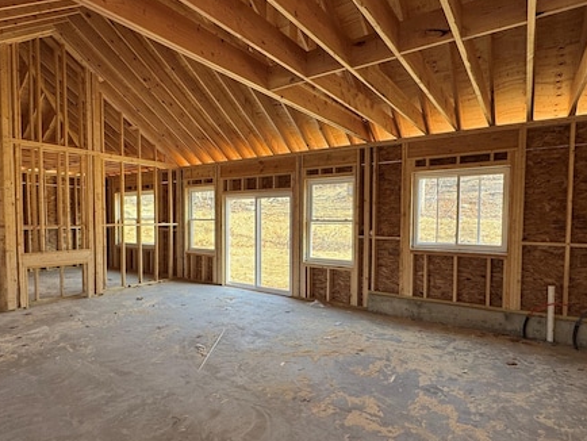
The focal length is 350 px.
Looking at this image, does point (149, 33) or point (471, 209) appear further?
point (471, 209)

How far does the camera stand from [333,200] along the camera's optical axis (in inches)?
275

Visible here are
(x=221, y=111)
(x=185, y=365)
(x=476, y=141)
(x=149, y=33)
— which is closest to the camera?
(x=149, y=33)

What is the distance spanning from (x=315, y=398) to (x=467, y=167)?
14.2 feet

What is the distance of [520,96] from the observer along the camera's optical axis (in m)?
5.15

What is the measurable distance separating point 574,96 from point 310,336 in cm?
448

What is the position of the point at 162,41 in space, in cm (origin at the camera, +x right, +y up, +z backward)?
(-111, 149, -293)

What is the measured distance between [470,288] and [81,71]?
333 inches

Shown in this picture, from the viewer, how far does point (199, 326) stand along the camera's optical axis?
5.20 meters

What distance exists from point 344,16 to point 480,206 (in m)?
3.49

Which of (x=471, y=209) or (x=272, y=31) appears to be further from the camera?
(x=471, y=209)

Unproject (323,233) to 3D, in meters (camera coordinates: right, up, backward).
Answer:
(0.58, -0.28, -7.08)

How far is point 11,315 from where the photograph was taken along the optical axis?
18.5ft

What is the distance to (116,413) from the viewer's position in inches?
110

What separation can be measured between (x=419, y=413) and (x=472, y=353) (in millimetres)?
1844

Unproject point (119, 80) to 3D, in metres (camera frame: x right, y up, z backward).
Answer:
(-3.56, 2.83, -7.01)

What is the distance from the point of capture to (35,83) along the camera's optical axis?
21.1ft

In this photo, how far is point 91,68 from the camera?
689cm

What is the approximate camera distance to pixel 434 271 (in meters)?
5.94

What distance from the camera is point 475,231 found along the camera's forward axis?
567 centimetres

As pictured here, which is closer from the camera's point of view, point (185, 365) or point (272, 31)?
point (272, 31)

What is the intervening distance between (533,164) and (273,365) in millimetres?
4635

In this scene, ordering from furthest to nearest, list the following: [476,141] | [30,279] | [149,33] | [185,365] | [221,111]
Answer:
[30,279]
[221,111]
[476,141]
[185,365]
[149,33]
